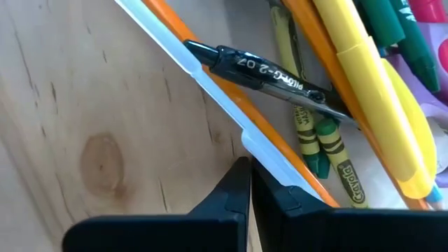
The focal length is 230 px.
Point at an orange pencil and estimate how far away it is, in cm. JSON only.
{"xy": [231, 91], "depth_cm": 9.6}
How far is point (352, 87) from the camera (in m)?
0.08
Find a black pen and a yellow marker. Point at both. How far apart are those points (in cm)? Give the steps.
Black pen: pixel (266, 73), depth ≈ 8.6 cm
Yellow marker: pixel (379, 83), depth ≈ 7.8 cm
Offset in the image plane ≈ 3.8 cm
Depth offset = 8.6 - 7.8 = 0.8 cm
Distance = √(offset in the image plane² + depth offset²) = √(3.8² + 0.8²) = 3.9 cm
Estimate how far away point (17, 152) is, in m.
0.09
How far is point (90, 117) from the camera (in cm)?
9.0
